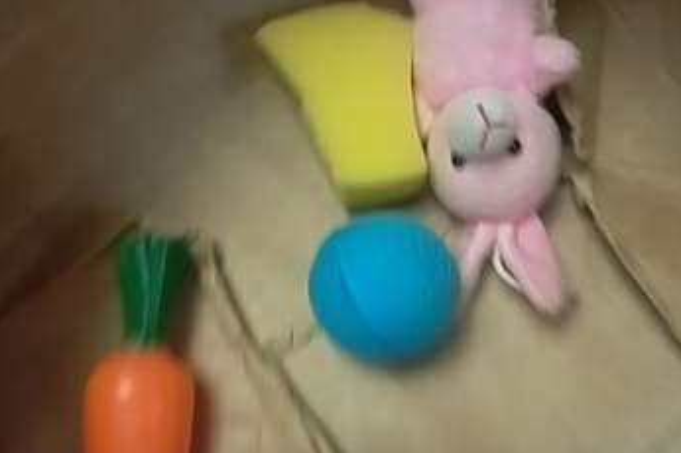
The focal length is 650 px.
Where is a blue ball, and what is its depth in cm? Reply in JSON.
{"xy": [388, 290], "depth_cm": 16.4}
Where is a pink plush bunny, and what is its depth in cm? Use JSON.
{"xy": [491, 132], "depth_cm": 16.3}
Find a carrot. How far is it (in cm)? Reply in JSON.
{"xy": [140, 430], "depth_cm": 17.3}
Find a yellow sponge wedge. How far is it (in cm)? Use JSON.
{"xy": [347, 97], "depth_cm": 17.9}
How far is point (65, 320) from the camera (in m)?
0.199
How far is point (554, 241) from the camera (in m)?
0.200
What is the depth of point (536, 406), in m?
0.194
